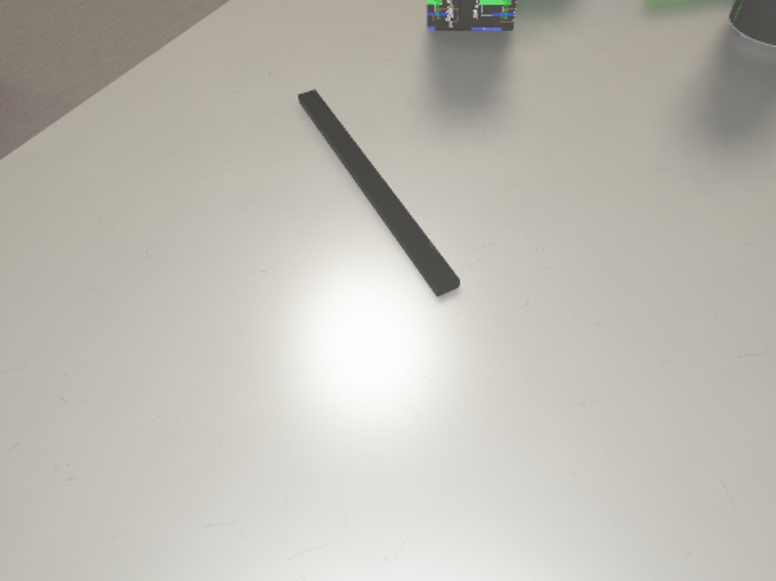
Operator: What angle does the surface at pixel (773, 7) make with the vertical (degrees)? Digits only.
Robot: 0
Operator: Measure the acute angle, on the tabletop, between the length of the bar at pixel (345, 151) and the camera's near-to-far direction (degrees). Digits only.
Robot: 23
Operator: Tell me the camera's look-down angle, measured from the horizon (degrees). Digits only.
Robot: 52
